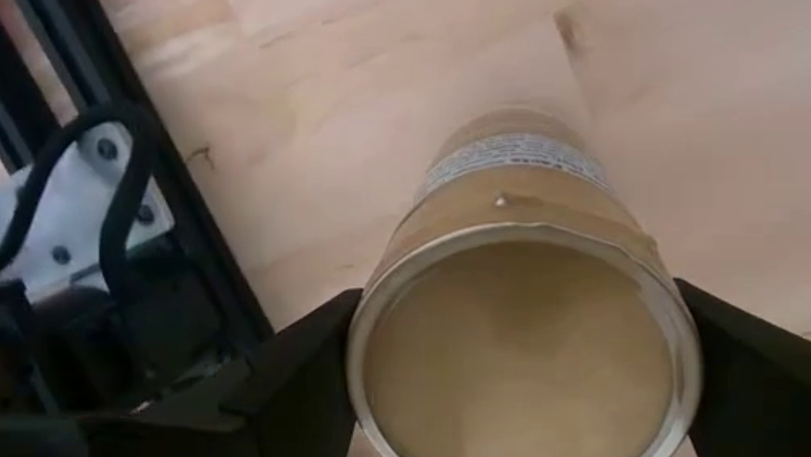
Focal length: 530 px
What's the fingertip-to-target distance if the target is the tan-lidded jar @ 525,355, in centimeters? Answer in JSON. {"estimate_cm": 2.3}
